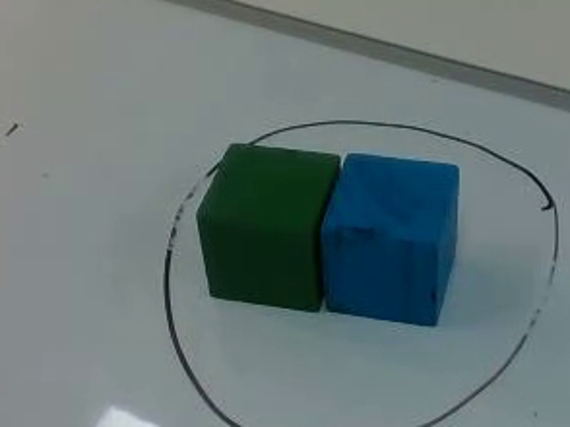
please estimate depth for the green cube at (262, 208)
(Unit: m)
Estimated at 0.48 m.
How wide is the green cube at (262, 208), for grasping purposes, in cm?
My estimate is 5 cm.
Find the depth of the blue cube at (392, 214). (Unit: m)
About 0.47 m from the camera.
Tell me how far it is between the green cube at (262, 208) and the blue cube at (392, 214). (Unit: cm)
Just about 5 cm.
